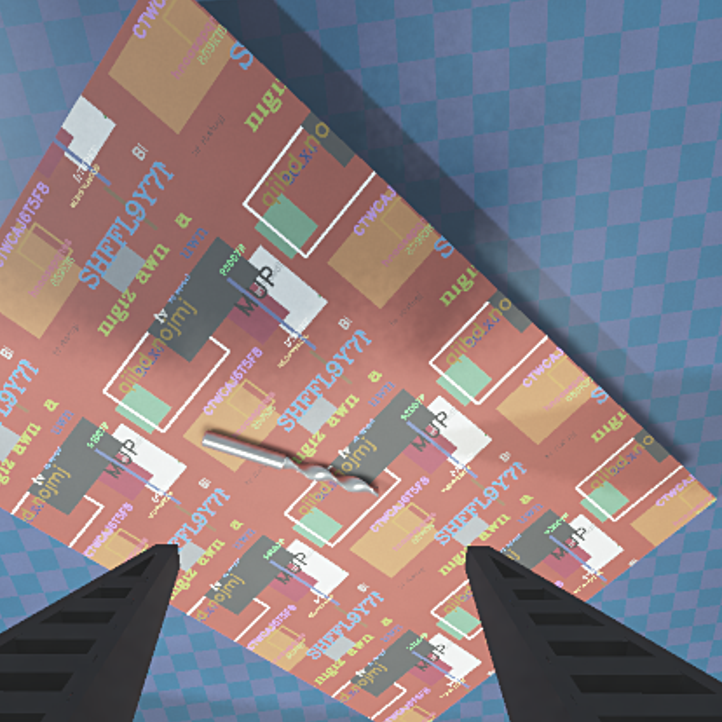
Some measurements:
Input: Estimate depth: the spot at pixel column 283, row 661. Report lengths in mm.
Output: 200
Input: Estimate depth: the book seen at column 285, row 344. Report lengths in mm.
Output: 159
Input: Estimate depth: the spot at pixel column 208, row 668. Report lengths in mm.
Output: 222
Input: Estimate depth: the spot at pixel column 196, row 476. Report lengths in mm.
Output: 171
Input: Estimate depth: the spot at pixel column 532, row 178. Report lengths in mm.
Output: 170
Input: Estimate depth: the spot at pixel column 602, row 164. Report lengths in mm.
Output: 171
